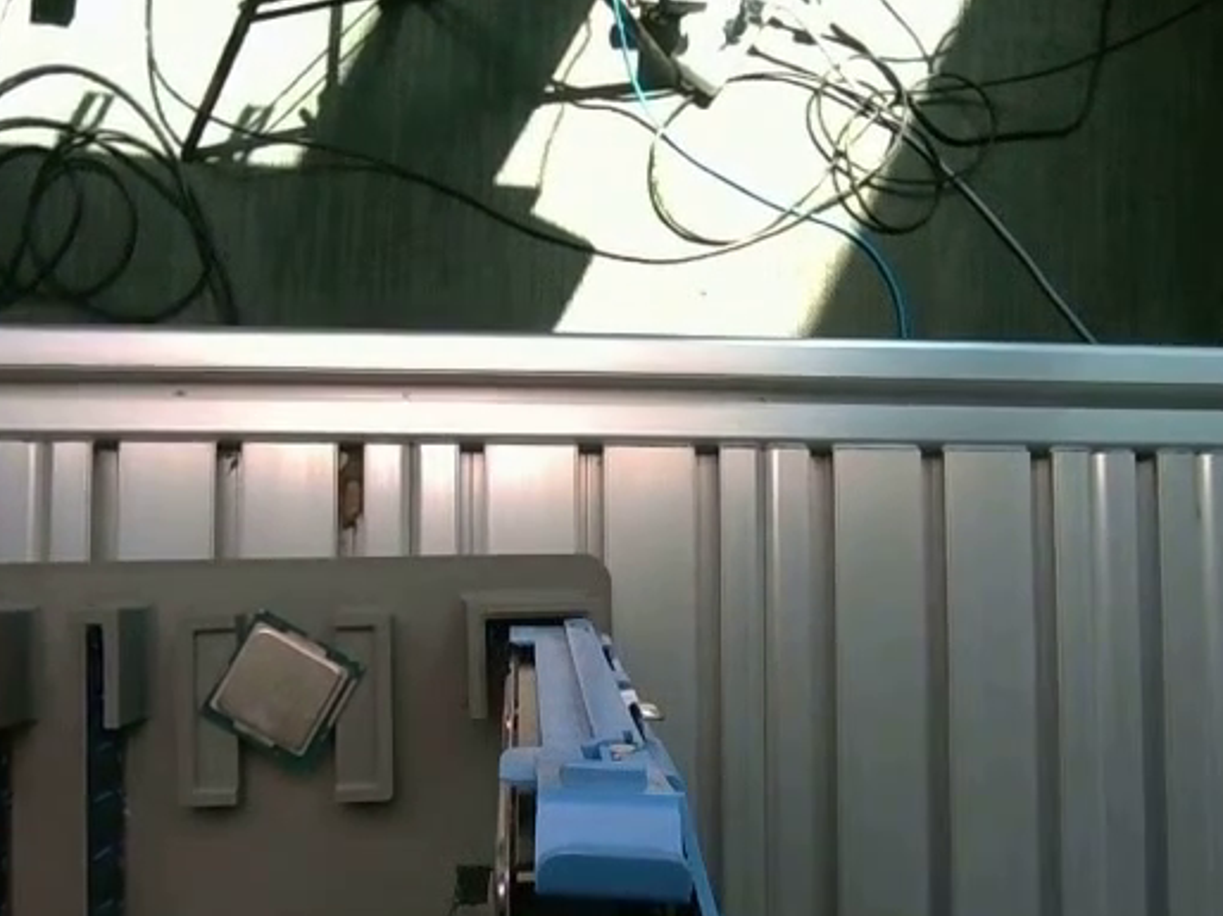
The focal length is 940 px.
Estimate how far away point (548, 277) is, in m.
1.18
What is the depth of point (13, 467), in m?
0.30
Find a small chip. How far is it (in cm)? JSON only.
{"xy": [284, 688], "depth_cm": 28.8}
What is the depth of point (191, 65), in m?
1.15
